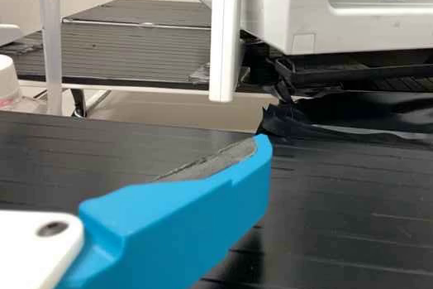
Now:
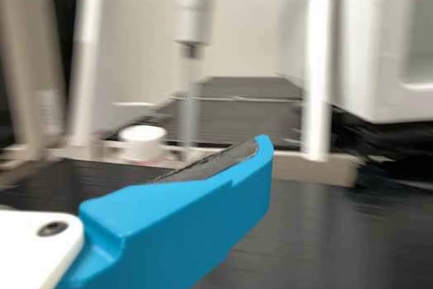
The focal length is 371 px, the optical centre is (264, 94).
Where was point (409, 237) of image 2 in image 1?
[317, 196]
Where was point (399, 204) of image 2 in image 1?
[312, 152]
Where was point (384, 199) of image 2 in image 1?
[295, 148]
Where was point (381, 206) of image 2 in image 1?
[290, 156]
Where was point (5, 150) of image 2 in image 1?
out of view
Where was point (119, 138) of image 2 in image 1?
out of view
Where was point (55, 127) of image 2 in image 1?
out of view
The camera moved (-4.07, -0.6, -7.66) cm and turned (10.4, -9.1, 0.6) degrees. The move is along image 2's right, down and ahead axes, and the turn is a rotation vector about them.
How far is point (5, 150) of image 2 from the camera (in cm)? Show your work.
In image 1: out of view, so can't triangulate
Estimated depth: about 44.8 cm
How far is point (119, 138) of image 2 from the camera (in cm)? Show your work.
In image 1: out of view, so can't triangulate
Estimated depth: about 49.7 cm
